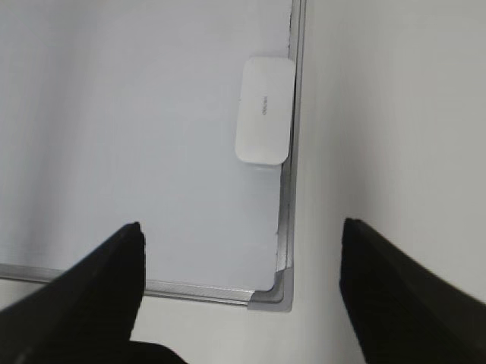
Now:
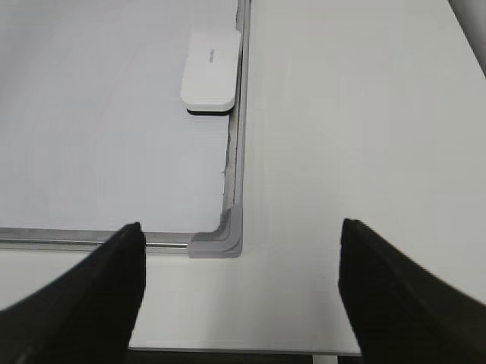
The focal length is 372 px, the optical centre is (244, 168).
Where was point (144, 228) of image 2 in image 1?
[212, 282]
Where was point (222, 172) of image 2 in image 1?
[276, 233]
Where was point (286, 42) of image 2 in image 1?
[343, 67]
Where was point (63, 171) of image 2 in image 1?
[140, 222]
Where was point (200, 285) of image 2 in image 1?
[259, 333]
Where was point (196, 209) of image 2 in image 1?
[253, 267]
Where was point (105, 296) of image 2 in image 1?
on the gripper
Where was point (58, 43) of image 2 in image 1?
[110, 66]
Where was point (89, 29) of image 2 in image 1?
[139, 45]
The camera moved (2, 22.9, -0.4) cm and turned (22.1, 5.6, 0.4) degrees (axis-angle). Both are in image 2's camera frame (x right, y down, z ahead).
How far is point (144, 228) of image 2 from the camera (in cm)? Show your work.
In image 1: (212, 282)
Lens distortion: small
Without the rotation = (212, 282) rotated by (-22.1, -5.6, -0.4) degrees = (164, 475)
Shift in y = 475 − 228 = 247 px
Pixels from centre = 475 − 168 = 307 px
Depth = (focal length × move down − pixels from centre × move ahead) / shift = (372 × 22.9 − 307 × (-0.4)) / 247 = (8518.8 − (-122.8)) / 247 = 8641.6 / 247 = 35.0 cm
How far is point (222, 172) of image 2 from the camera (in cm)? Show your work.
In image 1: (276, 233)
Lens distortion: small
Without the rotation = (276, 233) rotated by (-22.1, -5.6, -0.4) degrees = (242, 400)
Shift in y = 400 − 172 = 228 px
Pixels from centre = 400 − 168 = 232 px
Depth = (focal length × move down − pixels from centre × move ahead) / shift = (372 × 22.9 − 232 × (-0.4)) / 228 = (8518.8 − (-92.8)) / 228 = 8611.6 / 228 = 37.8 cm
